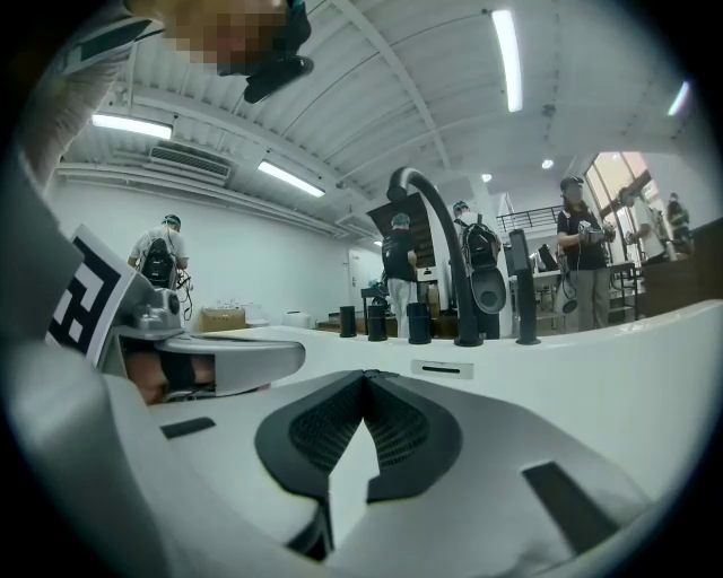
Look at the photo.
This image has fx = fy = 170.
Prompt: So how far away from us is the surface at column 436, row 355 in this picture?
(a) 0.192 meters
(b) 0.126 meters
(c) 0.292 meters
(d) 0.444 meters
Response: c

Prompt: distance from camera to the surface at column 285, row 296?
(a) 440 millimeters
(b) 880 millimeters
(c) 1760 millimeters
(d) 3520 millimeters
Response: d

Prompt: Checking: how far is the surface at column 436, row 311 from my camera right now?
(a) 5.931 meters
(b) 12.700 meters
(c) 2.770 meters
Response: c

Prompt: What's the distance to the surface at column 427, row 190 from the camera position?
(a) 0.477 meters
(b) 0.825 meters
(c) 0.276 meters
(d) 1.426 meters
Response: c

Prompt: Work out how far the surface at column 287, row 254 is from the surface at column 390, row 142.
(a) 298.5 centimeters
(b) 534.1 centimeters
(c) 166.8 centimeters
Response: a

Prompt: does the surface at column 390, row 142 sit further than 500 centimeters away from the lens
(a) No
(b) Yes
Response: a

